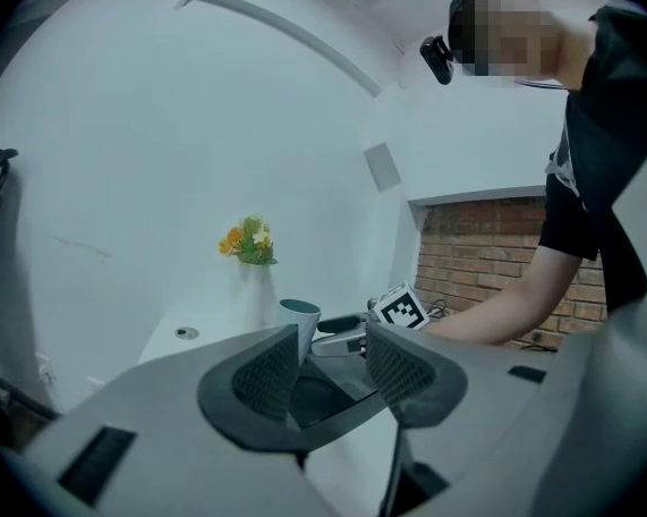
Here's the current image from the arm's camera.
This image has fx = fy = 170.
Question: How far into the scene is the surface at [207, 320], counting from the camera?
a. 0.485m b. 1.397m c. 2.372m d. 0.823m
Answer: a

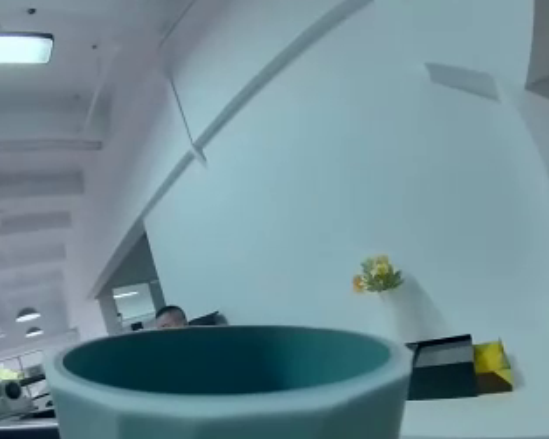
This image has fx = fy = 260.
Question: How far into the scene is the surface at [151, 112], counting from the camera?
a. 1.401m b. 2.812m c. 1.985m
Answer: c

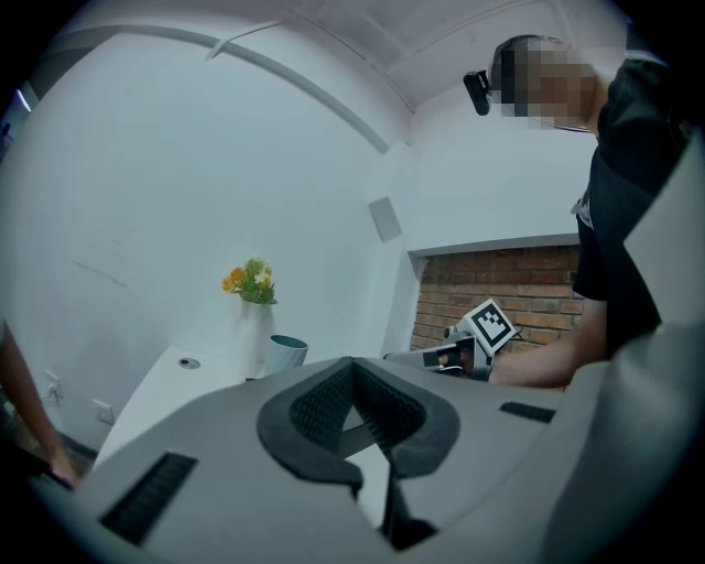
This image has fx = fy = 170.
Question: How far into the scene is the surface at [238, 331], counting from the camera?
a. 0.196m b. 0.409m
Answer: b

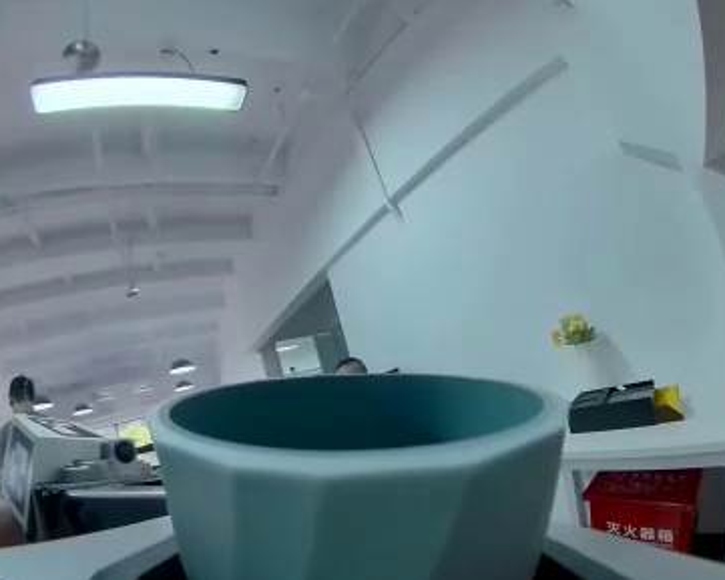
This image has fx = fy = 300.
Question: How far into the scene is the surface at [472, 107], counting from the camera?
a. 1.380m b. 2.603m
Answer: a

